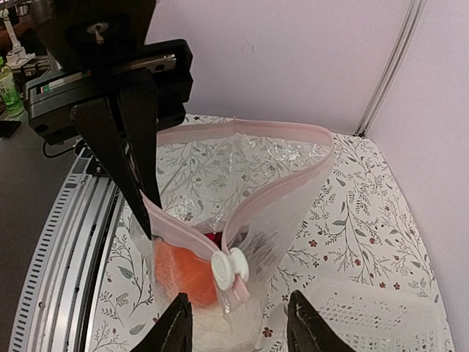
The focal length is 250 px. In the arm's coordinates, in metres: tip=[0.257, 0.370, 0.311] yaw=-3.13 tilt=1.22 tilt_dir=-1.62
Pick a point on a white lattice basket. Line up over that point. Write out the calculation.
White lattice basket: pixel (375, 319)
Going straight down, the gripper lands at: (208, 350)
Error right in the image ≈ 0.302 m
Error up in the image ≈ 0.026 m
Image right, in the arm's axes = (cos(yaw), sin(yaw)) = (cos(-3.13), sin(-3.13)) = (-1.000, -0.012)
Image up, in the arm's axes = (-sin(yaw), cos(yaw)) = (0.012, -1.000)
Move = error right × image right + error up × image up = 0.302 × (-1.000, -0.012) + 0.026 × (0.012, -1.000) = (-0.302, -0.030) m
New position = tip + move = (0.257, 0.370) + (-0.302, -0.030) = (-0.045, 0.340) m
Distance to move = √((-0.302)² + (-0.030)²) = 0.303 m
Already lined up (within 0.02 m)? 0.303 ≥ 0.02, so no
